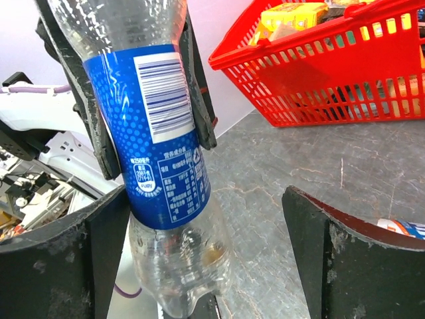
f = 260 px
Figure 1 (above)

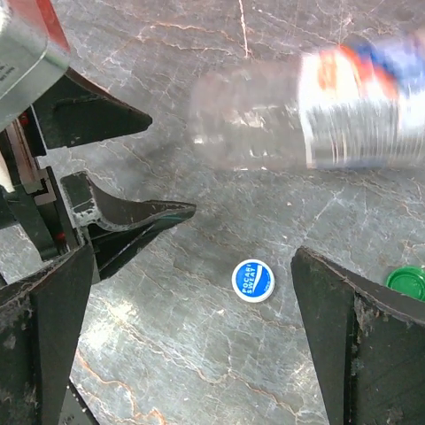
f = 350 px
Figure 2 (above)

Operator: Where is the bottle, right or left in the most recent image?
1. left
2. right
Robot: 2. right
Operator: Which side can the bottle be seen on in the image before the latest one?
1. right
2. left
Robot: 2. left
